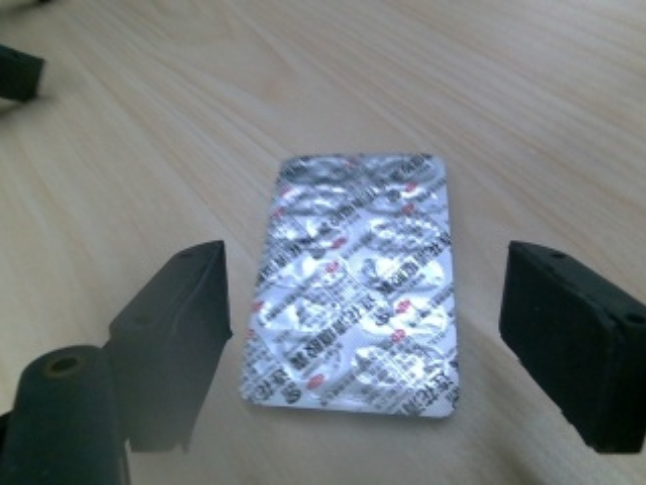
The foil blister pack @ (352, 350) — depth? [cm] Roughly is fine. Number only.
12

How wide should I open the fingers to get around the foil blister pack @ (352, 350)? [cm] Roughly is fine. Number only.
6

